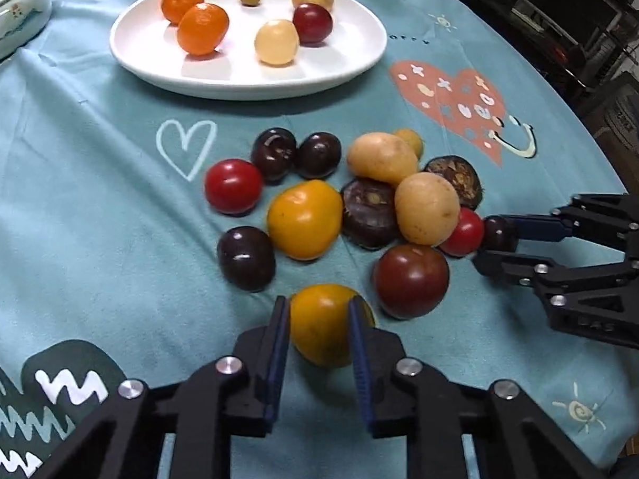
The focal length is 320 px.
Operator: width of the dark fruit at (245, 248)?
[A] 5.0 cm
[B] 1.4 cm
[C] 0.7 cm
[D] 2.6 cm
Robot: [D] 2.6 cm
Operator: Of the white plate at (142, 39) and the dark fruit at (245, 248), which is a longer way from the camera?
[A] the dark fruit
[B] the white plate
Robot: [B] the white plate
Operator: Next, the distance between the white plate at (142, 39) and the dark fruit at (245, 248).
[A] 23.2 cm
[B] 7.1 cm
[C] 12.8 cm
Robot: [A] 23.2 cm
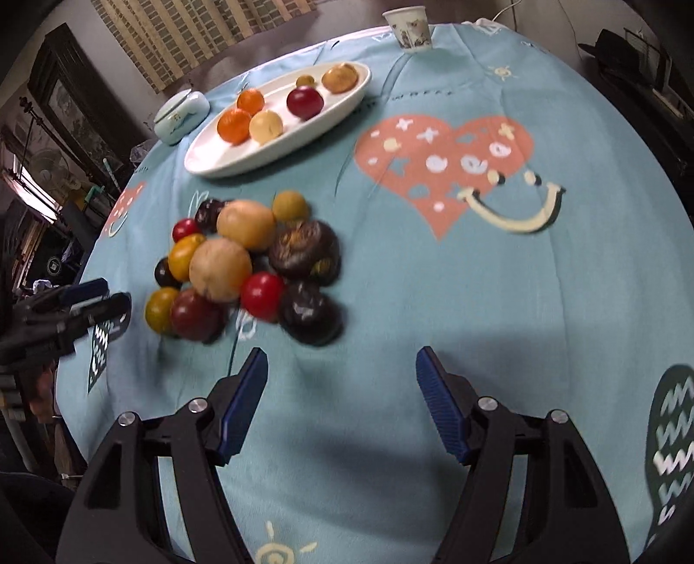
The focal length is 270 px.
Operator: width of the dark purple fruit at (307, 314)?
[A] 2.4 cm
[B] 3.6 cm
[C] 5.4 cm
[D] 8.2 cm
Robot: [B] 3.6 cm
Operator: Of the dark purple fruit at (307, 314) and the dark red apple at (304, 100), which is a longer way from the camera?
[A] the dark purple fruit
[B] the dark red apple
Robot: [B] the dark red apple
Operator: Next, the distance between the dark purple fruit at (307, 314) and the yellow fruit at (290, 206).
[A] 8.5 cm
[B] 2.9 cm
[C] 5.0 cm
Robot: [A] 8.5 cm
